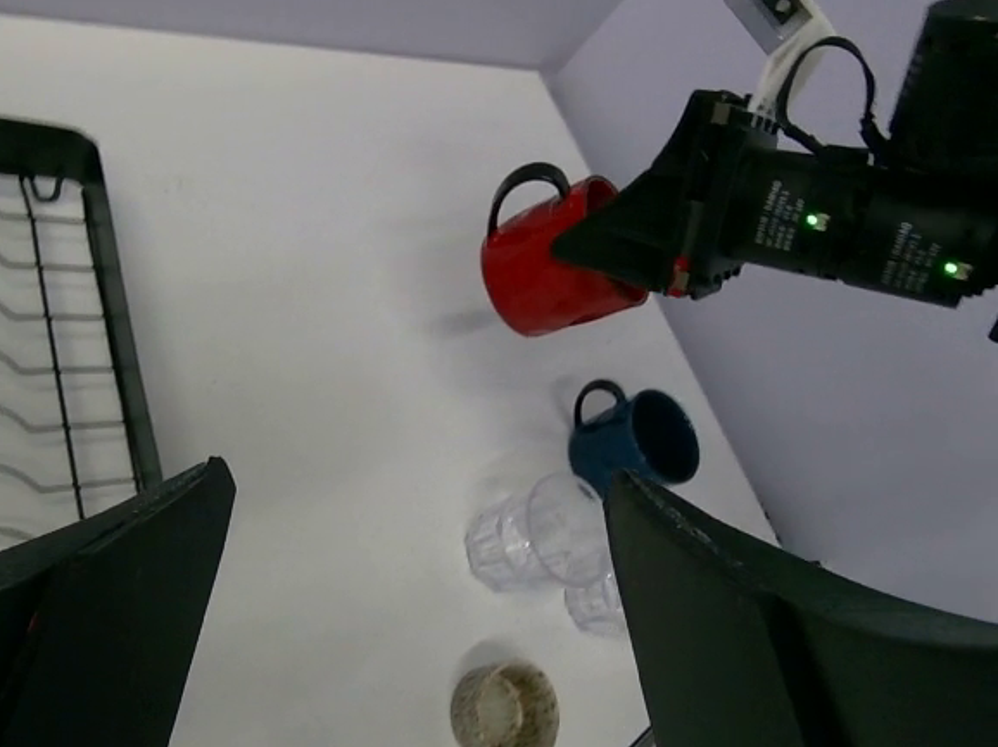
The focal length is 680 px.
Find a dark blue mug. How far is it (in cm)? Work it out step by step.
Location: (646, 437)
Endpoints: (570, 442), (691, 423)
Size in the image = √((691 − 570)² + (442 − 423)²) = 122 px
Actual size ≈ 11.1 cm
Depth = focal length × actual size / size in the image = 680 × 11.1 / 122 = 61.9 cm
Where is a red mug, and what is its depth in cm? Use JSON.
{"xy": [543, 295], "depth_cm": 43.3}
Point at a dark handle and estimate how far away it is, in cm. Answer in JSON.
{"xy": [612, 387], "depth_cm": 59.5}
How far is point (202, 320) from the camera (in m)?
0.484
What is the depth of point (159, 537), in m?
0.114
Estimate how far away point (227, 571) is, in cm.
43.2
